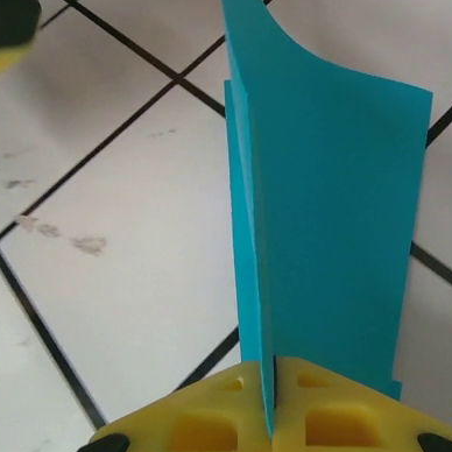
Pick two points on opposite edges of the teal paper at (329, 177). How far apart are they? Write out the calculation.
Actual size ≈ 6.3 cm
Edge pixels: (231, 183), (421, 173)
Apparent size = √((421 − 231)² + (183 − 173)²) = 190 px
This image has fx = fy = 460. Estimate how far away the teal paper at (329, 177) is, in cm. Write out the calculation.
Depth = focal length × actual size / apparent size = 460 × 6.3 / 190 = 15.3 cm
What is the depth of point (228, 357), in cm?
13.3
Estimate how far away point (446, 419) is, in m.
0.112
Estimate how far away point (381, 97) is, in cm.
15.9
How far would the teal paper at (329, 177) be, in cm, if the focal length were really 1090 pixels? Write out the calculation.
Depth = focal length × actual size / apparent size = 1090 × 6.3 / 190 = 36.1 cm
